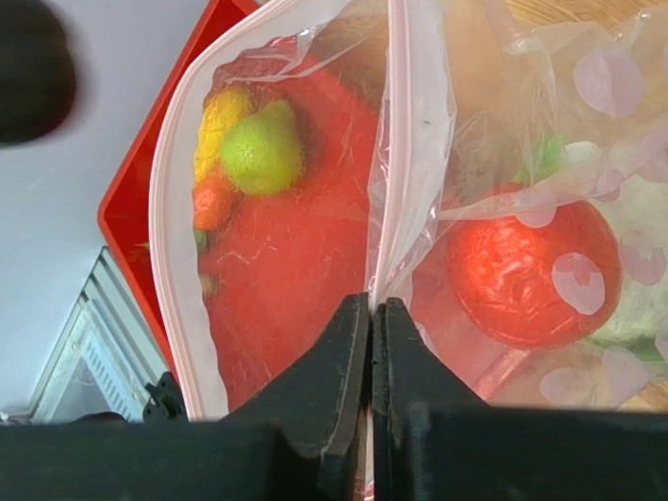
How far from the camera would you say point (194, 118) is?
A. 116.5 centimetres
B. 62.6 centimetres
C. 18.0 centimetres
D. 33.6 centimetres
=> C.
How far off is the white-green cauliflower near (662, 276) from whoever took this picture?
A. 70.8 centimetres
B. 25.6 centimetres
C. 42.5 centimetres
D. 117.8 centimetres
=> B.
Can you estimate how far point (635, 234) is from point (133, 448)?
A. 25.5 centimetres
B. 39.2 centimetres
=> A.
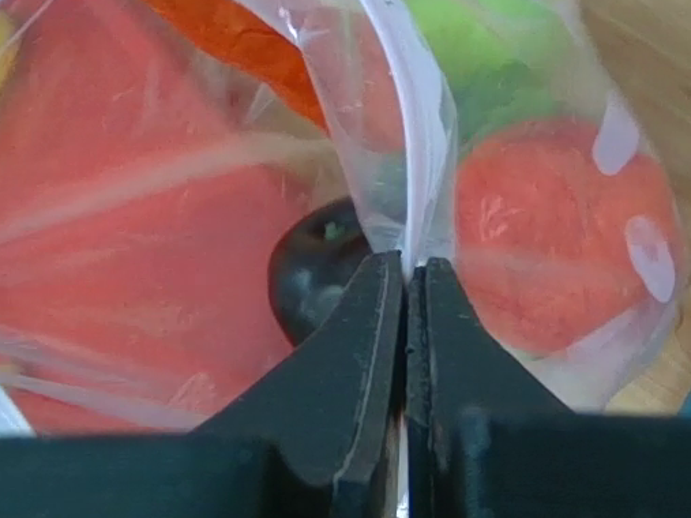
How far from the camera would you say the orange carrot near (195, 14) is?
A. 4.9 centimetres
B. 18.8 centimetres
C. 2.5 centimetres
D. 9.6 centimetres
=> B.
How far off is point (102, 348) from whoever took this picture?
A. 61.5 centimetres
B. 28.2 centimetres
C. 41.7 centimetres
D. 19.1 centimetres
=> D.
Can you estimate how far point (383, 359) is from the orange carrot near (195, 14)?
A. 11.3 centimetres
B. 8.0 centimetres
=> A.
